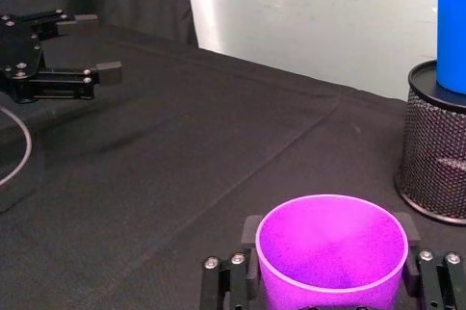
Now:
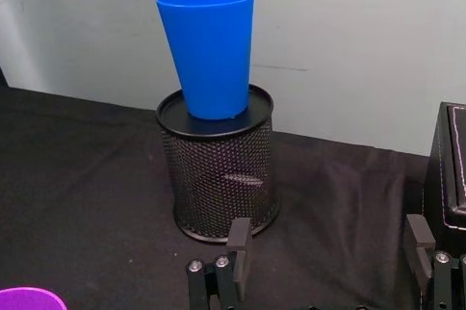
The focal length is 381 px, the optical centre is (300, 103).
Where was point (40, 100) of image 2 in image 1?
[248, 67]
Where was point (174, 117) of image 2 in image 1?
[425, 85]
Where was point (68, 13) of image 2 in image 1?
out of view
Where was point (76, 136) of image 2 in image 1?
[285, 101]
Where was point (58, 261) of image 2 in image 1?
hidden
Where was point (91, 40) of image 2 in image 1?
[273, 22]
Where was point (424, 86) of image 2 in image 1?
out of view
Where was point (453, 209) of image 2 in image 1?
out of view
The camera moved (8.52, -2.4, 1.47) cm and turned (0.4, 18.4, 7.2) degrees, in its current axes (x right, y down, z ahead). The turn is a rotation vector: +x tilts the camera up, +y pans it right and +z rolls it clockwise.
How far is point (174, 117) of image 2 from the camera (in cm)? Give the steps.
Match in image 1: (425, 85)
Lens distortion: small
Without the rotation = (425, 85) rotated by (-0.4, -18.4, -7.2) degrees = (296, 81)
Disparity in x = 296 - 174 = 122 px
Pixels from centre = 296 - 300 = -4 px
Depth = (focal length * move right - pixels from centre * move ahead) / disparity = (381 * 8.52 - (-4) * 1.47) / 122 = (3246.12 - (-5.88)) / 122 = 3252 / 122 = 26.7 cm
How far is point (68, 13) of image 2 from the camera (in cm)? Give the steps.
Match in image 1: out of view, so can't triangulate
Estimated depth ~ 81.2 cm
